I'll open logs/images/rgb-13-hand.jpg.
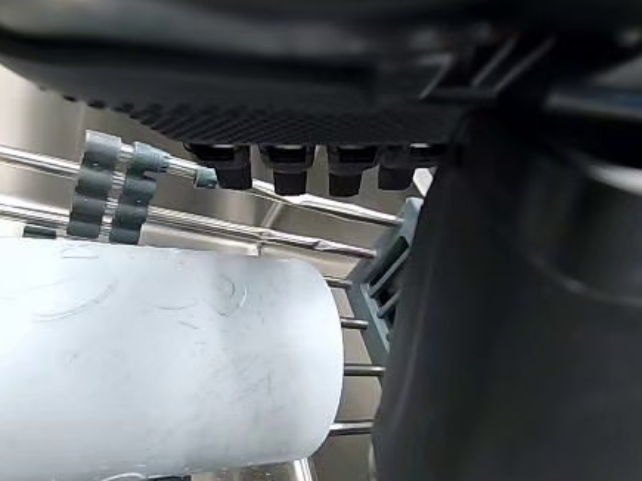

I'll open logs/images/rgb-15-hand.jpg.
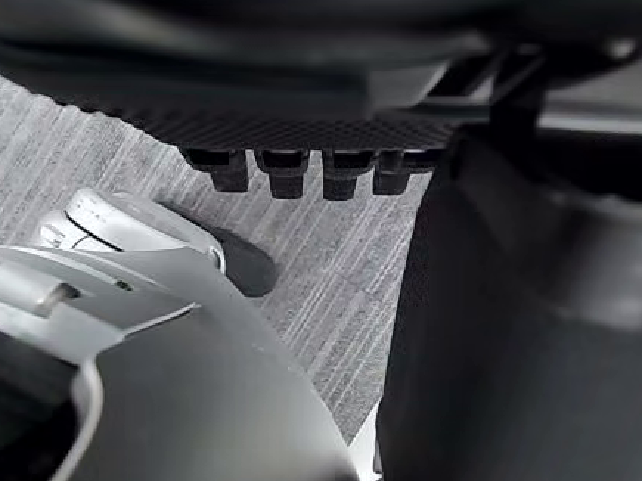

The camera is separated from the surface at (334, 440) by 11.0cm.
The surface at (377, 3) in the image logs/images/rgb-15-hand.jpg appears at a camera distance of 4.8cm.
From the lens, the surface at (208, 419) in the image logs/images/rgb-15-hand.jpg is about 7.7cm away.
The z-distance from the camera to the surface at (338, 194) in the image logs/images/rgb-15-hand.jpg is 15.5cm.
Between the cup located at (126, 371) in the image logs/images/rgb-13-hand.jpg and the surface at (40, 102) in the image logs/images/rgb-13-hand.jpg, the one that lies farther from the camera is the surface at (40, 102) in the image logs/images/rgb-13-hand.jpg.
